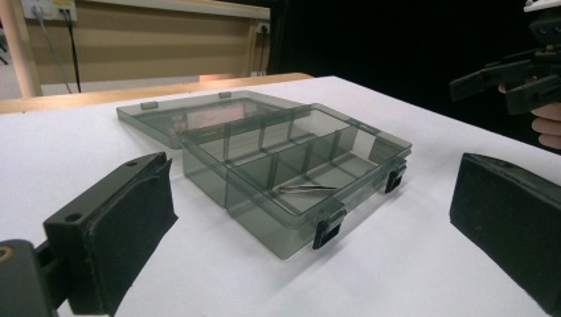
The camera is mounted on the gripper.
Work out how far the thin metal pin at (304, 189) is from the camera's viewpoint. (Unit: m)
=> approx. 0.27 m
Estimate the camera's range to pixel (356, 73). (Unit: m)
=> approx. 0.97 m
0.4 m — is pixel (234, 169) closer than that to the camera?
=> yes
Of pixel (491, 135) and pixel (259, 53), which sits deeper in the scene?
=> pixel (259, 53)
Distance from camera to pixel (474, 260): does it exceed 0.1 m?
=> yes
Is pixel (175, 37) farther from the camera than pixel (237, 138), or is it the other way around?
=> pixel (175, 37)
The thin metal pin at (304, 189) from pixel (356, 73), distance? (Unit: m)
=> approx. 0.81 m
